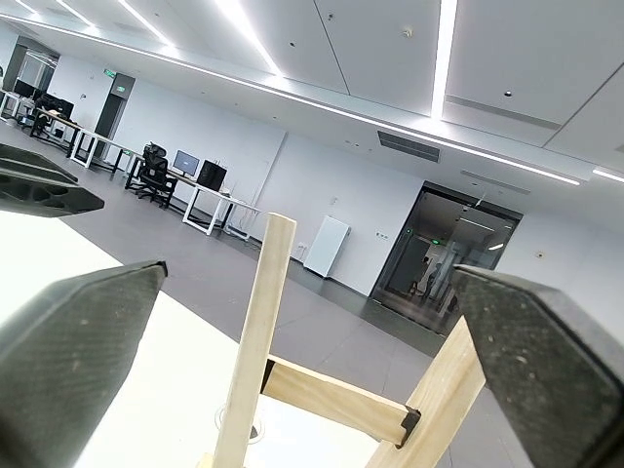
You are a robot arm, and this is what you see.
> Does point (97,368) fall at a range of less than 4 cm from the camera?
No
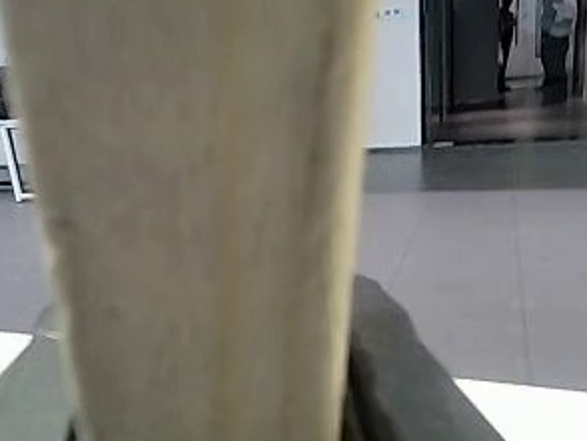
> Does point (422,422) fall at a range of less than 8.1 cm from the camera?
Yes
